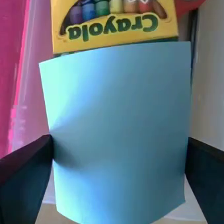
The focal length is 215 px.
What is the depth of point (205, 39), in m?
0.164
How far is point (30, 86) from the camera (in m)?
0.167
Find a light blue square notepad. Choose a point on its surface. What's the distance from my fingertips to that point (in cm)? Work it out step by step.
Where the fingertips would meet: pixel (122, 147), depth ≈ 11.0 cm
Light blue square notepad: pixel (117, 131), depth ≈ 8.1 cm
Ahead = object depth - fingertip depth = 8.1 - 11.0 = -2.9 cm
Right of the fingertips ≈ -0.4 cm
Down from the fingertips ≈ -1.1 cm
Straight-line distance = √(ahead² + right² + down²) = √((-2.9)² + (-0.4)² + (-1.1)²) = 3.1 cm
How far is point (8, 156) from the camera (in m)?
0.079
